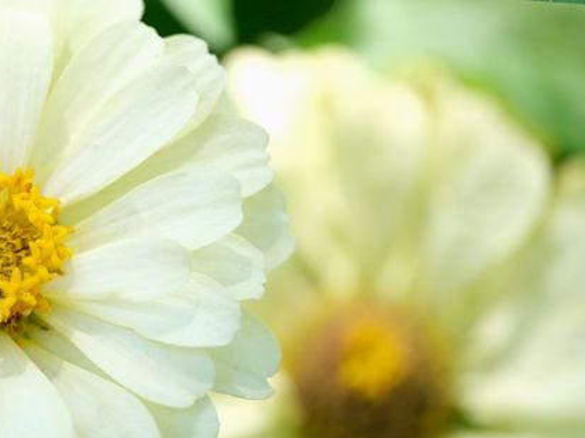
Find the distance between the white petal seen at [481, 192] and the camera. No need to be exact. Reply in plain English.
The camera is 323 millimetres from the white petal seen at [481, 192].
So is the flower petal seen at [172, 314] further from the camera than 300 millimetres, would you say? (Y/N)
N
Guess how far the spot at pixel [434, 358] is from the lens. No need to be exact. Reply in plain English.
335 millimetres from the camera.
Estimate how far from the lens the spot at pixel [30, 144] is. No need to be exact. Reply in plain English.
It's roughly 227 millimetres from the lens.
What's the spatial distance between the flower petal seen at [172, 314] and the white petal seen at [481, 192]? No need to be exact. Reply in plain English.
119 millimetres or so.
Find the difference in distance from the camera, the spot at pixel [553, 107] versus the spot at pixel [81, 130]. No need to be exact. Reply in plain English.
It's 128 millimetres deeper.
How far is the spot at pixel [434, 358] from the spot at pixel [553, 107]? No need to be exact. Reply in plain English.
About 46 millimetres, straight-line.
